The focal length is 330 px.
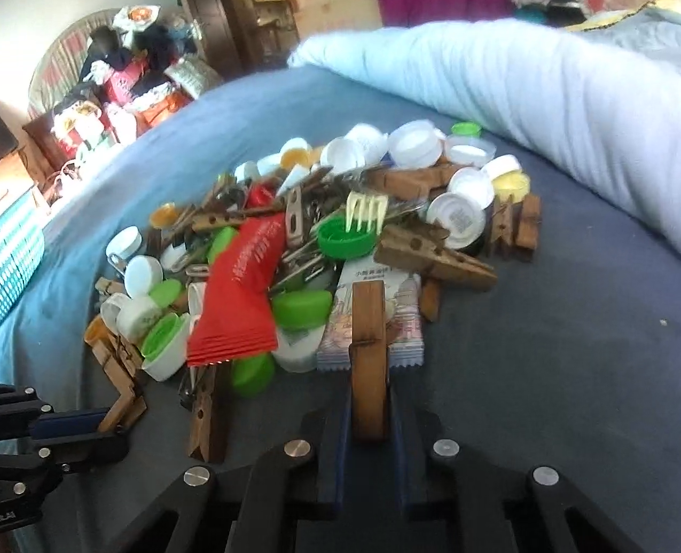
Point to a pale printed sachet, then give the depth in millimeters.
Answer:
(406, 323), 129 millimeters

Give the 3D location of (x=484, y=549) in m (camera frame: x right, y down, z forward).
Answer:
(0.025, 0.048, 0.039)

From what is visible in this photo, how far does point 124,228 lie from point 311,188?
26.8 centimetres

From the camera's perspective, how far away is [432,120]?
0.347m

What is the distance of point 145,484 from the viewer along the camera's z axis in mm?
112

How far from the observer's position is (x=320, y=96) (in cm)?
54.1

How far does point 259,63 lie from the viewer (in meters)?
2.979

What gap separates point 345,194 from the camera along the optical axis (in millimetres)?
191

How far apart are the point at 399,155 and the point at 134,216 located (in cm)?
31.3

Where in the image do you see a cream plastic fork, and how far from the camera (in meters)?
(366, 211), 0.169 meters

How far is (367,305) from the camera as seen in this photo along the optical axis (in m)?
0.122

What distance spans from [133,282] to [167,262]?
30 mm

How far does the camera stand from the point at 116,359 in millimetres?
165

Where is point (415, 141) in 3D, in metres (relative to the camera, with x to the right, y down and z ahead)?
(0.055, -0.103, 0.230)

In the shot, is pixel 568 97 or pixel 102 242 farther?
pixel 102 242

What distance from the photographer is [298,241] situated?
6.81 inches

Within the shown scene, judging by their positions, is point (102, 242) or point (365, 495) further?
point (102, 242)

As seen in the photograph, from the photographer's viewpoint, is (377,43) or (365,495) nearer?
(365,495)

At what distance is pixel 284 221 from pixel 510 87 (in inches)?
8.72
